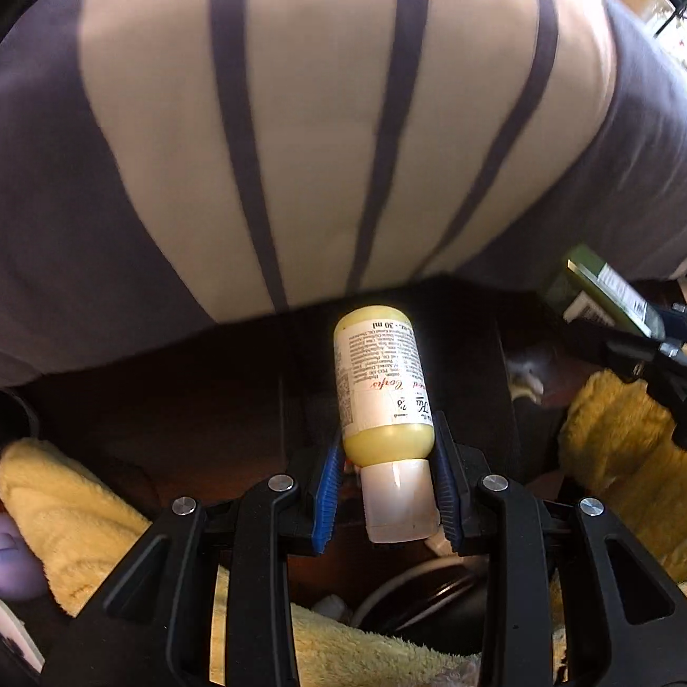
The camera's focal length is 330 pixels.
Question: What's the camera's distance to the small yellow bottle? (Unit: inches)
Answer: It's 3.8 inches away.

Question: Edge to edge, how wide is the small yellow bottle? (Unit: inches)
Answer: Around 1.1 inches, I'd say.

